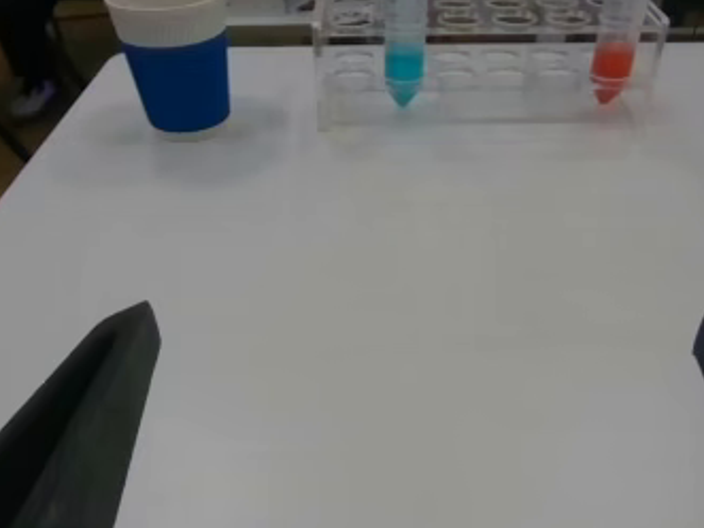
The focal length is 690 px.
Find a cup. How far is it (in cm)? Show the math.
Position in the image: (164, 39)
Edge pixels: (125, 57), (225, 55)
Size in the image = sqrt((225 - 125)**2 + (57 - 55)**2) = 100 px
Actual size ~ 6.3 cm
Depth = focal length * actual size / size in the image = 690 * 6.3 / 100 = 43.5 cm
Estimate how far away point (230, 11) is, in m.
1.985
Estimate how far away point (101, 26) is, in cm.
277.3
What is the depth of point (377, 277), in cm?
36.5
